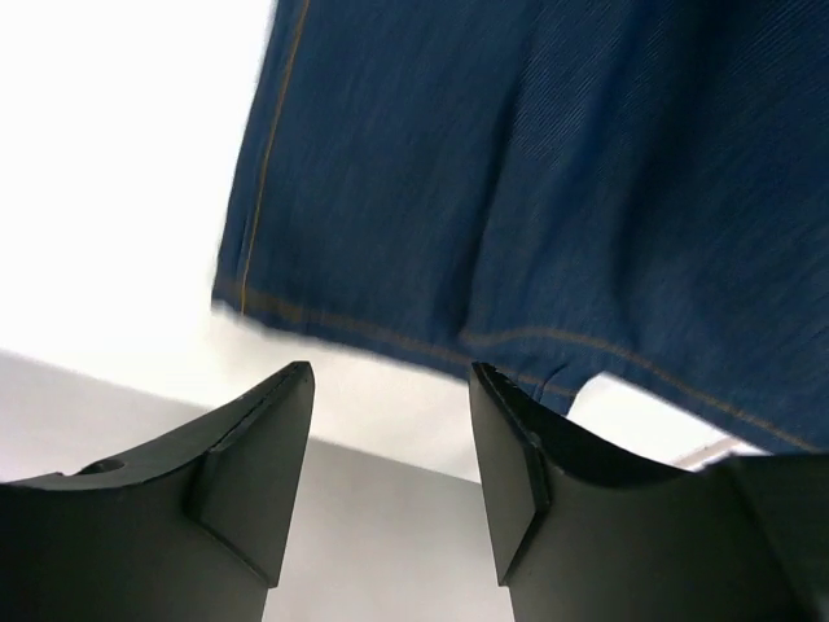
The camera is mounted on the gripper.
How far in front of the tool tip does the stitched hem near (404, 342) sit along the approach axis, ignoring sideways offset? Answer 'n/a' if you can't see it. It's 0.041 meters.
